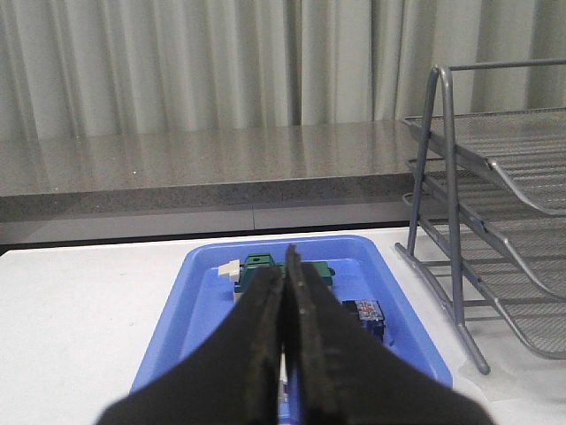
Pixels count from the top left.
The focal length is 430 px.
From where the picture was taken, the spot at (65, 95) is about 1.28 metres away.
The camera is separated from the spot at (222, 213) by 0.73 metres.
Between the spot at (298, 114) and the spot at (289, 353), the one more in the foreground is the spot at (289, 353).
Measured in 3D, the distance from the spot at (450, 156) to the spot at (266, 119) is 0.95 metres.
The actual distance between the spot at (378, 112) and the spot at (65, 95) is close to 0.93 metres.
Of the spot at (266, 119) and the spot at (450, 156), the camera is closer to the spot at (450, 156).
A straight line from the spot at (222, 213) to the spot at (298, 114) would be 0.68 metres long.
